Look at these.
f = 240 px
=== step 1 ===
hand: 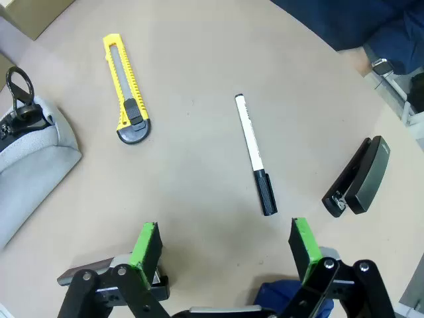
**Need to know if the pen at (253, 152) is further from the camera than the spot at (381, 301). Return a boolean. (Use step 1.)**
true

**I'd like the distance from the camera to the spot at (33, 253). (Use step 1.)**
21.6 cm

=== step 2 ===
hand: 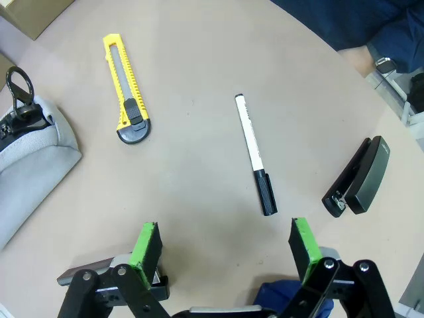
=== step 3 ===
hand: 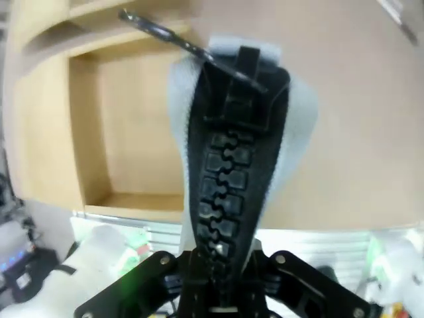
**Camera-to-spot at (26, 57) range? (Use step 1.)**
24.1 cm

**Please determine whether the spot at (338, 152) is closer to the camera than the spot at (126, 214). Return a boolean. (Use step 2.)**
false

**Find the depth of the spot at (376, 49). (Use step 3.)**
29.1 cm

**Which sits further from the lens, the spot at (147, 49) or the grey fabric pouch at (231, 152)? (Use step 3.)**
the spot at (147, 49)

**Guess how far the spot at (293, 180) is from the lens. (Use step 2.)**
26.5 cm

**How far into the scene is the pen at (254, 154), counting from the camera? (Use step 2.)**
26.2 cm

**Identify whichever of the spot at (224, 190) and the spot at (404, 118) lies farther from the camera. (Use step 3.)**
the spot at (404, 118)

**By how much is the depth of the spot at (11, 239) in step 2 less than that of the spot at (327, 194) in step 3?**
14.1 cm

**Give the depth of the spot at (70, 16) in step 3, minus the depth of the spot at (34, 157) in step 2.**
8.1 cm

